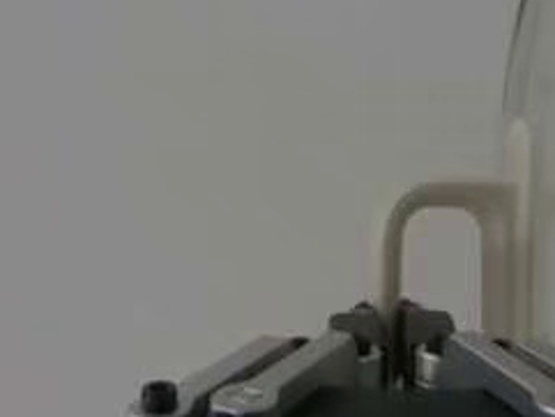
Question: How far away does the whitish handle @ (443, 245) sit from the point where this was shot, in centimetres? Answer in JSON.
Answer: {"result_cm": 52.0}

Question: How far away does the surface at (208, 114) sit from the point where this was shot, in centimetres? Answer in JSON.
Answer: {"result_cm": 54.8}

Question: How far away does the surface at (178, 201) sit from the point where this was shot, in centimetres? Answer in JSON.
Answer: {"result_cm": 55.8}

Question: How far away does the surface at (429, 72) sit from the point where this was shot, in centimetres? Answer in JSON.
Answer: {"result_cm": 51.4}

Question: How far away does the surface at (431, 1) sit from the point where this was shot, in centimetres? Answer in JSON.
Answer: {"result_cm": 51.0}

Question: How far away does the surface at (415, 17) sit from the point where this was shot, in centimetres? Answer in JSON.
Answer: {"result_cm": 51.4}

